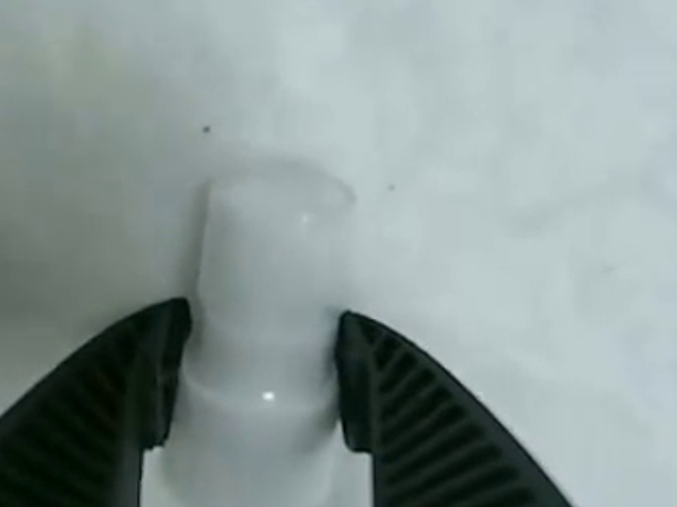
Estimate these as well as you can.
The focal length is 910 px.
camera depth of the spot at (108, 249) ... 14.7 cm
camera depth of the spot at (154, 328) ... 13.4 cm
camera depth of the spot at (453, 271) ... 15.4 cm
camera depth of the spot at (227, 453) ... 15.1 cm
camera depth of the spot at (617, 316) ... 16.0 cm
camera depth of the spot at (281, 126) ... 14.2 cm
